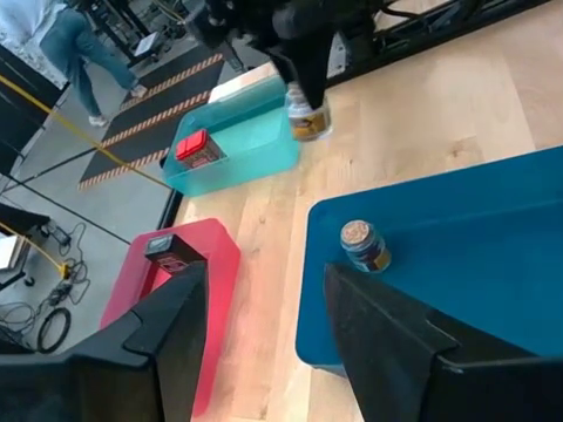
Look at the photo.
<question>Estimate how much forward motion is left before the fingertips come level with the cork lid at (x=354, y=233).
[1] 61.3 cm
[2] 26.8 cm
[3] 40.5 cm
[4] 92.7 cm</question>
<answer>2</answer>
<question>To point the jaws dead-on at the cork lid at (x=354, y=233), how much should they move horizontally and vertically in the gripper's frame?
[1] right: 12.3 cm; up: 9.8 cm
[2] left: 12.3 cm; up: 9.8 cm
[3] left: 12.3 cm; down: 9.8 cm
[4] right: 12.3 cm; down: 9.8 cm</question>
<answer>4</answer>
